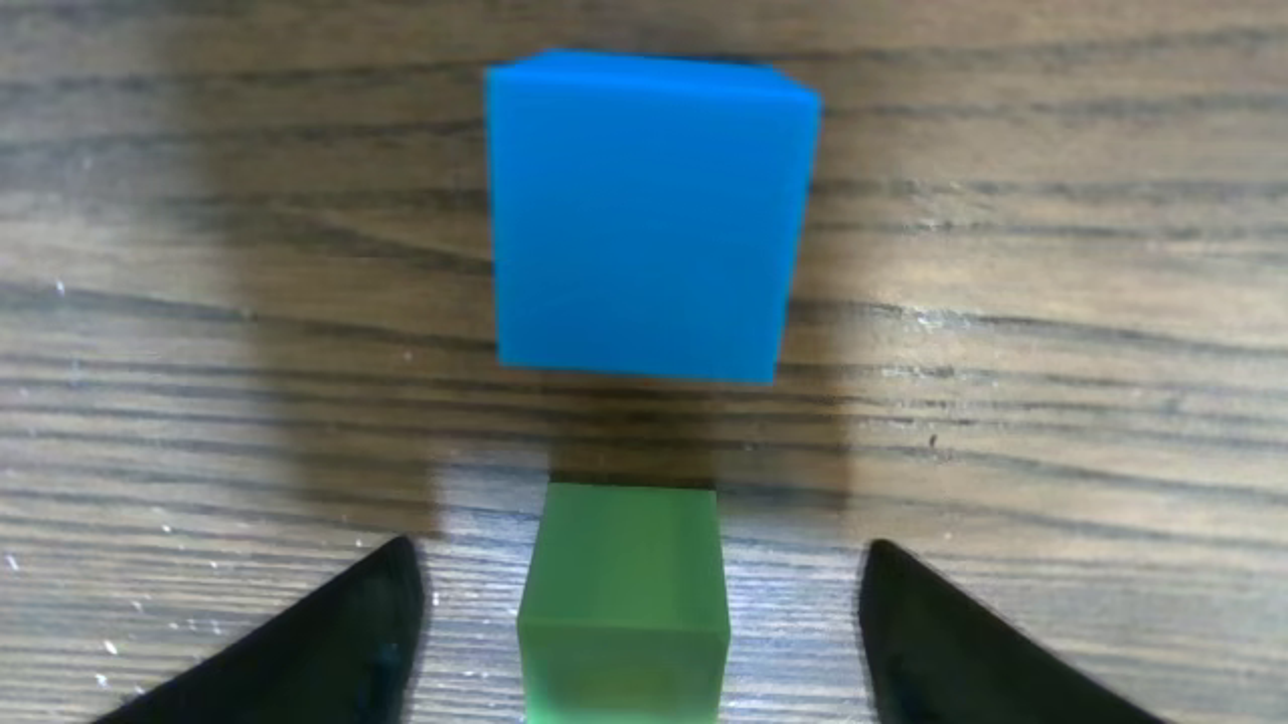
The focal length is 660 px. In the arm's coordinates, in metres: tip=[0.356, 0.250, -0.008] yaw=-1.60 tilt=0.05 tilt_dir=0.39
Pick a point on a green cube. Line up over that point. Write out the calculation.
Green cube: pixel (626, 602)
Where the gripper would land: (643, 571)
Error right in the image ≈ -0.001 m
Error up in the image ≈ 0.009 m (measured parallel to the ground, though from here the point appears below the landing spot)
Image right, in the arm's axes = (cos(yaw), sin(yaw)) = (cos(-1.60), sin(-1.60)) = (-0.029, -1.000)
Image up, in the arm's axes = (-sin(yaw), cos(yaw)) = (1.000, -0.029)
Move = error right × image right + error up × image up = -0.001 × (-0.029, -1.000) + 0.009 × (1.000, -0.029) = (0.009, 0.001) m
New position = tip + move = (0.356, 0.250) + (0.009, 0.001) = (0.365, 0.251) m
Distance to move = √(0.009² + 0.001²) = 0.009 m
Already lined up (within 0.02 m)? 0.009 < 0.02, so yes
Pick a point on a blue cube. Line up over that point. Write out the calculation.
Blue cube: pixel (655, 212)
Where the gripper would land: (643, 571)
Error right in the image ≈ 0.000 m
Error up in the image ≈ 0.059 m
Image right, in the arm's axes = (cos(yaw), sin(yaw)) = (cos(-1.60), sin(-1.60)) = (-0.029, -1.000)
Image up, in the arm's axes = (-sin(yaw), cos(yaw)) = (1.000, -0.029)
Move = error right × image right + error up × image up = 0.000 × (-0.029, -1.000) + 0.059 × (1.000, -0.029) = (0.059, -0.002) m
New position = tip + move = (0.356, 0.250) + (0.059, -0.002) = (0.415, 0.248) m
Distance to move = √(0.059² + (-0.002)²) = 0.059 m
Already lined up (within 0.02 m)? 0.059 ≥ 0.02, so no
